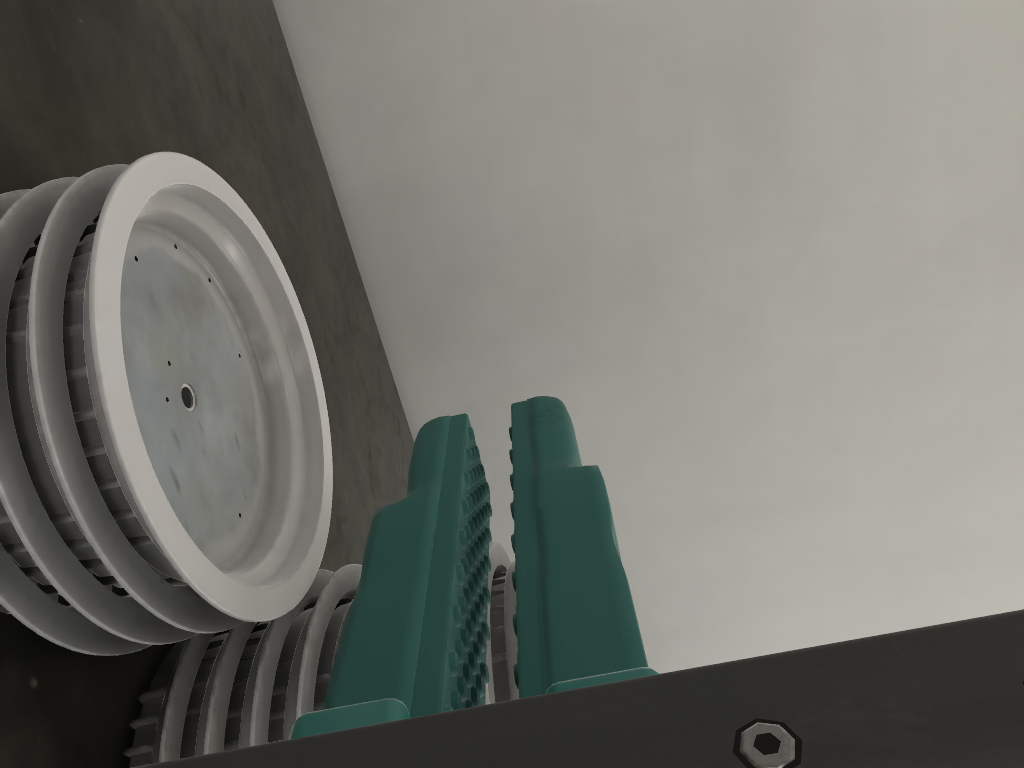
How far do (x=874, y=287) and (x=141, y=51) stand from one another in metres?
0.74

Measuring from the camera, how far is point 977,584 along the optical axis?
1011 mm

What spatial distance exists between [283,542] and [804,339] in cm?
70.6

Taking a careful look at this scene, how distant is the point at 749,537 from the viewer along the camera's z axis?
975 millimetres

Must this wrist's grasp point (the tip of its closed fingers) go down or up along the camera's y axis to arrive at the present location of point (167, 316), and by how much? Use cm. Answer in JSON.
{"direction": "up", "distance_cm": 3.8}

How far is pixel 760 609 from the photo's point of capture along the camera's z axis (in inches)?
40.37

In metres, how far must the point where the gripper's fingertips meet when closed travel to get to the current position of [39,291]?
0.14

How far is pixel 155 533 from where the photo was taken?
8.15 inches

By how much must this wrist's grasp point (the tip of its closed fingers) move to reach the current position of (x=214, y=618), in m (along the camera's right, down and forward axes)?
(-0.099, 0.067, 0.106)

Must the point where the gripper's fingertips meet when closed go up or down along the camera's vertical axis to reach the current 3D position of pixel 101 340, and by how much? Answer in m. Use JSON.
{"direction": "up", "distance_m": 0.025}

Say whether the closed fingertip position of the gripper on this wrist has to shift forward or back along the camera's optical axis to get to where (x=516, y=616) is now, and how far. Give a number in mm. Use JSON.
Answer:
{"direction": "back", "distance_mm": 58}

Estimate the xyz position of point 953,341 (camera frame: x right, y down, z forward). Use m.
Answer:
(0.503, -0.048, 0.864)

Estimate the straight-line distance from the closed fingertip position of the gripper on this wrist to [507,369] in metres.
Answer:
0.72

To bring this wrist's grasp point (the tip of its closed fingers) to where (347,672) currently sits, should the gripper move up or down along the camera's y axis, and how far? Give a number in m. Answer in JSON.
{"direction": "down", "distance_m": 0.021}

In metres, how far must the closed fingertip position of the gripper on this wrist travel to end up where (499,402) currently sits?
0.74

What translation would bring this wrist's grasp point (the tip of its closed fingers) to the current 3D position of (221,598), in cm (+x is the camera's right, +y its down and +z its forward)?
(-8.7, 5.3, 8.1)

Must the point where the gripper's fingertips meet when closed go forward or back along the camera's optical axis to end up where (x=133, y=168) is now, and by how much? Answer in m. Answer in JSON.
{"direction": "forward", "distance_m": 0.082}

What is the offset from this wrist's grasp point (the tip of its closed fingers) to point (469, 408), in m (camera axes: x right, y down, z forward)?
(-0.048, 0.016, 0.742)

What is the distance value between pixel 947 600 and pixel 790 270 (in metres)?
0.54

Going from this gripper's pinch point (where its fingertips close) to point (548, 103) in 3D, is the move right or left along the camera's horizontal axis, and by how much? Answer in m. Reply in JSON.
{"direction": "right", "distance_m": 0.039}
